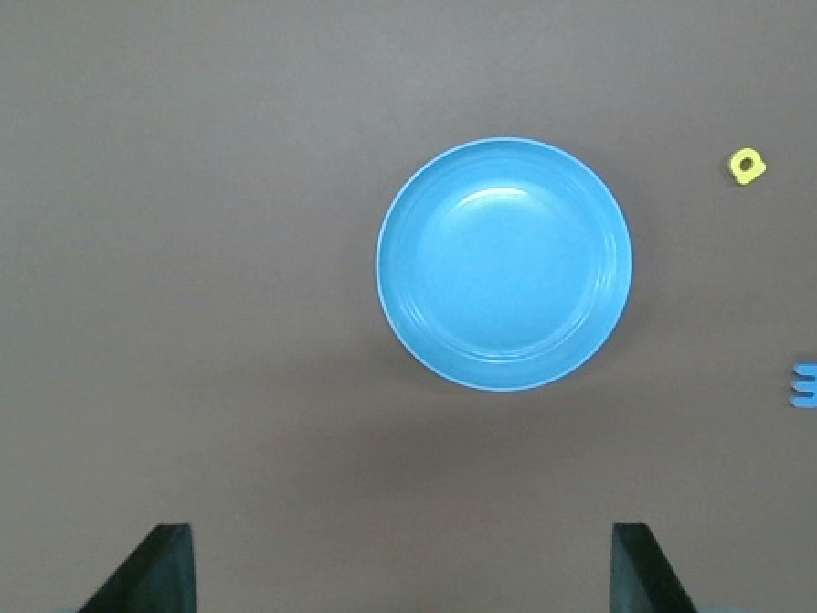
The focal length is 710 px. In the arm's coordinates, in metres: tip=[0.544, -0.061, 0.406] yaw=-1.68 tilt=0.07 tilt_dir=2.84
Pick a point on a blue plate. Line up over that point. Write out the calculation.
Blue plate: pixel (505, 264)
Where the gripper would land: (443, 270)
Offset right in the image ~ 0.049 m
Offset up in the image ~ 0.004 m
Image right, in the arm's axes = (cos(yaw), sin(yaw)) = (cos(-1.68), sin(-1.68)) = (-0.109, -0.994)
Image up, in the arm's axes = (-sin(yaw), cos(yaw)) = (0.994, -0.109)
Move = offset right * image right + offset up * image up = 0.049 * (-0.109, -0.994) + 0.004 * (0.994, -0.109) = (-0.001, -0.049) m
Goal = tip + move = (0.544, -0.061) + (-0.001, -0.049) = (0.543, -0.110) m
Distance to move = sqrt((-0.001)**2 + (-0.049)**2) = 0.049 m
Already lined up (within 0.02 m)? 0.049 >= 0.02, so no
